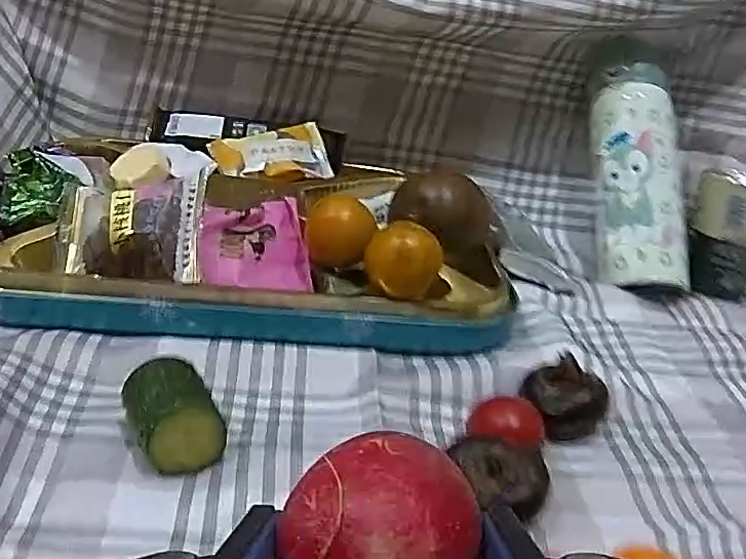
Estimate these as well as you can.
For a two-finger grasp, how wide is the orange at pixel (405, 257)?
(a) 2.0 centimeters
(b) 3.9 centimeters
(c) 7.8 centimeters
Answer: b
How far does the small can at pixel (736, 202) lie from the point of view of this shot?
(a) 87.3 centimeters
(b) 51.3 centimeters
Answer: b
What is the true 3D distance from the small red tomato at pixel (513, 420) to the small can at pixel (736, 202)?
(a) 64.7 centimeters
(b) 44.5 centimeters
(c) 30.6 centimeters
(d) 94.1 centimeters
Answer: c
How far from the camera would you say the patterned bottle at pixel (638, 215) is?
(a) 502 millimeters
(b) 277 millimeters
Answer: a
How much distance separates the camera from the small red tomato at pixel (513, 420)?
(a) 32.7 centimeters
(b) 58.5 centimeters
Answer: a
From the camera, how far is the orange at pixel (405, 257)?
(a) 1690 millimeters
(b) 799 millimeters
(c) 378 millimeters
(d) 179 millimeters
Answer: c
